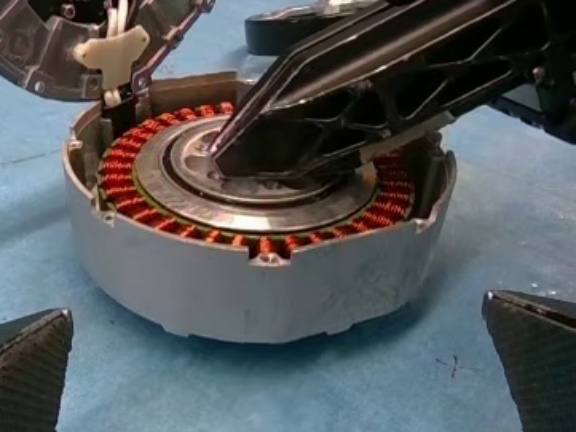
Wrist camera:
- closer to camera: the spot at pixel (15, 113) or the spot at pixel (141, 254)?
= spot at pixel (141, 254)
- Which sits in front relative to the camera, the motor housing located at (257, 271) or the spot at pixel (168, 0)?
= motor housing located at (257, 271)
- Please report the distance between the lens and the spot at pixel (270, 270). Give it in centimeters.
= 11.2
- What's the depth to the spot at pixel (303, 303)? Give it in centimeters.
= 11.9
